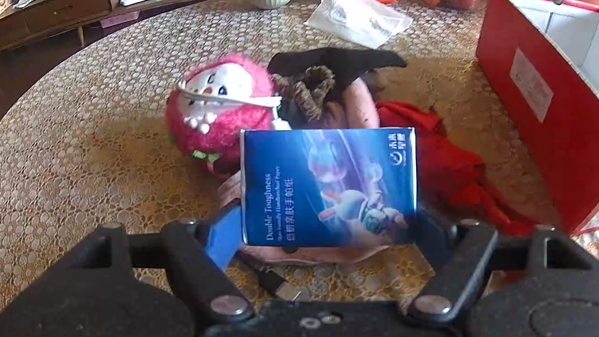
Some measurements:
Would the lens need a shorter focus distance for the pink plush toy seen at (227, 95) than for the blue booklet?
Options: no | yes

no

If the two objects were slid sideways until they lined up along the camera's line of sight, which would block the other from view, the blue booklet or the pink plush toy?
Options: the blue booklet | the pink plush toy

the blue booklet

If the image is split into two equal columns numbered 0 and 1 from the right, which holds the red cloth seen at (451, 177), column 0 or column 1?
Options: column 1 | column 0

column 0

